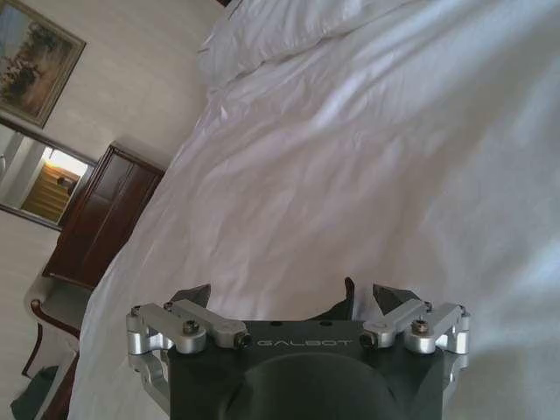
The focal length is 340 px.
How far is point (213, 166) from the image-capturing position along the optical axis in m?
0.739

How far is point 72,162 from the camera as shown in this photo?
2.912 metres

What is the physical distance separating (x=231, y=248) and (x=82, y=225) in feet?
8.565

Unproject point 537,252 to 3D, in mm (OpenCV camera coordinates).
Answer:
(134, 20, 175)

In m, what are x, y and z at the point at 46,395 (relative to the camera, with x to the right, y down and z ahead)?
(-1.980, 1.577, 2.951)

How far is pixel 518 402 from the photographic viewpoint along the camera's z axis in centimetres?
15.9

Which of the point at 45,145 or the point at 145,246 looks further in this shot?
the point at 45,145

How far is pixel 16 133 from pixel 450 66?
10.903 ft

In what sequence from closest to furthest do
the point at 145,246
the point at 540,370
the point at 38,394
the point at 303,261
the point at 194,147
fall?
the point at 540,370
the point at 303,261
the point at 145,246
the point at 194,147
the point at 38,394

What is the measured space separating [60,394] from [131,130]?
2.220 meters

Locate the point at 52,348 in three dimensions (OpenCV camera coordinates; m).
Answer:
(-2.057, 1.243, 3.132)

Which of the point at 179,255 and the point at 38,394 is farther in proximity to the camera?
the point at 38,394

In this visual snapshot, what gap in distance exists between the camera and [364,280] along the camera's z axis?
0.922 feet

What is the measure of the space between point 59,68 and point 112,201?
3.808 feet

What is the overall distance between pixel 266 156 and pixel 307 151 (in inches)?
4.50

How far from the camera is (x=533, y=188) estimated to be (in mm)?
189

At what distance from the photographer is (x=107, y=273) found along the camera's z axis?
55.44 inches

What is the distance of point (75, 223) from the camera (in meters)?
2.661

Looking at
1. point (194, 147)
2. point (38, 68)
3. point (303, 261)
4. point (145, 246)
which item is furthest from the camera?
point (38, 68)

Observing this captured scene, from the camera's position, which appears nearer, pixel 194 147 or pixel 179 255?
pixel 179 255

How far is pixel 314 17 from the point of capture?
0.515 m

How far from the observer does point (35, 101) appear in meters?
2.733

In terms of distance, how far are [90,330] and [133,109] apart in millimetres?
2364
